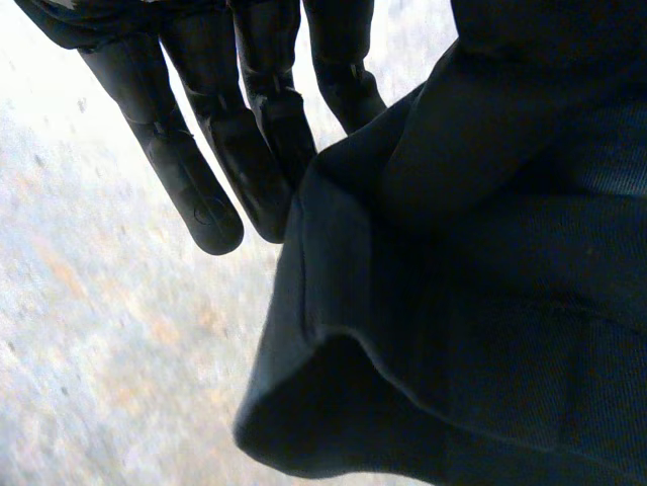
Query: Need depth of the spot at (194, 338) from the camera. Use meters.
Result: 0.534
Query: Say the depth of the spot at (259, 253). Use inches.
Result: 22.1
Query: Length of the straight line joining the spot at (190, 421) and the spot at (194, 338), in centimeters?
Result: 10.6
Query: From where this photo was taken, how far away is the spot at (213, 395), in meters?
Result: 0.523
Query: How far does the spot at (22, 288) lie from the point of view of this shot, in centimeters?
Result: 53.0
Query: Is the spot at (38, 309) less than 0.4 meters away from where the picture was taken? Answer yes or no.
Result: no
